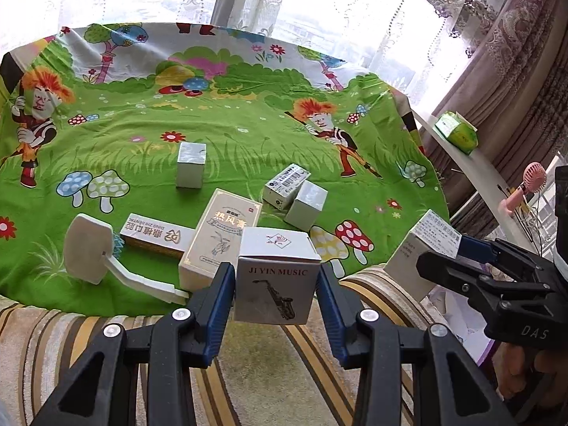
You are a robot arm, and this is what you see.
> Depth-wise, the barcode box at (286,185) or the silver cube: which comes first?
silver cube
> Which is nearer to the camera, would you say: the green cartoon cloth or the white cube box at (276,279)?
white cube box
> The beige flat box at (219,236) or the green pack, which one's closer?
beige flat box
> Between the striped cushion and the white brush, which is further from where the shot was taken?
white brush
